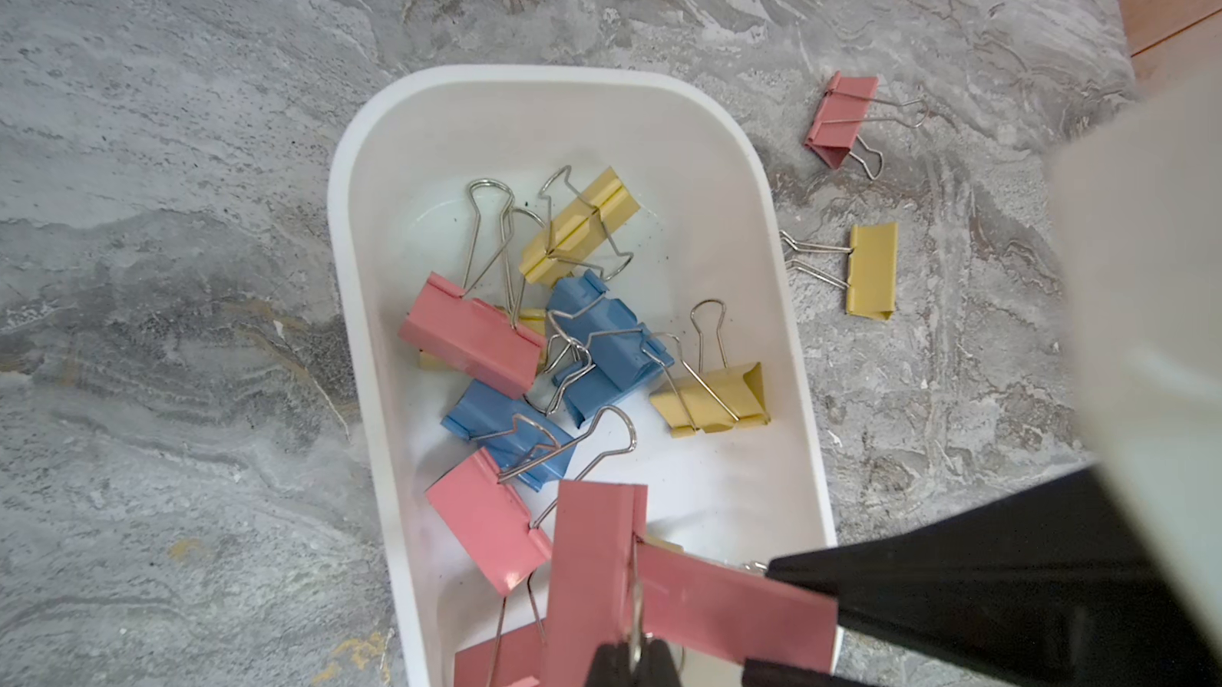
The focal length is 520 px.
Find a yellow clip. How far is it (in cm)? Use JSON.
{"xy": [606, 204], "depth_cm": 19.8}
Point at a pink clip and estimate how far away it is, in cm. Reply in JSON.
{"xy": [457, 328], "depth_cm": 19.2}
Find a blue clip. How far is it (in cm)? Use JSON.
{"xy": [487, 411], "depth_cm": 20.3}
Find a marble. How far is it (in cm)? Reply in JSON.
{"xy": [150, 51], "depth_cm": 19.1}
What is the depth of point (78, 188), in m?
0.180
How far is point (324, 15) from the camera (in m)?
0.214
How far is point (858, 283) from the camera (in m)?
0.300
